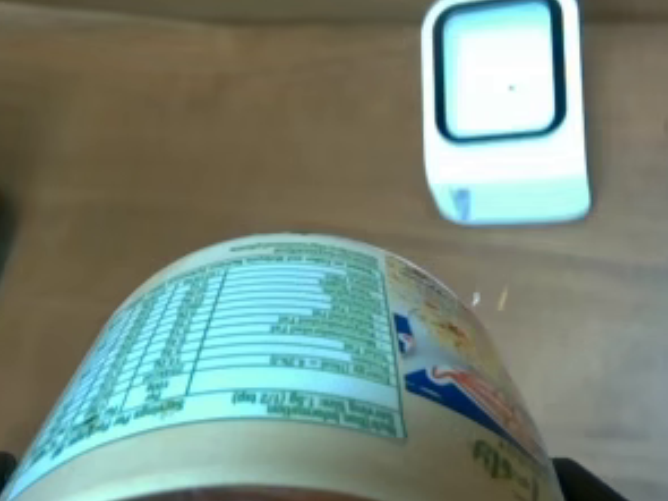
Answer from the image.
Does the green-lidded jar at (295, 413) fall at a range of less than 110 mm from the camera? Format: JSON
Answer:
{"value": true}
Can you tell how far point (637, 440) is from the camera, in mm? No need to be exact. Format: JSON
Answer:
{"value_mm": 399}
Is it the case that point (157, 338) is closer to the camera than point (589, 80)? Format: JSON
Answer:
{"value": true}
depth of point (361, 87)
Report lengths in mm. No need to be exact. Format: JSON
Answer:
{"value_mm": 544}
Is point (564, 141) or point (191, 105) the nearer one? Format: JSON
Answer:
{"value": "point (564, 141)"}
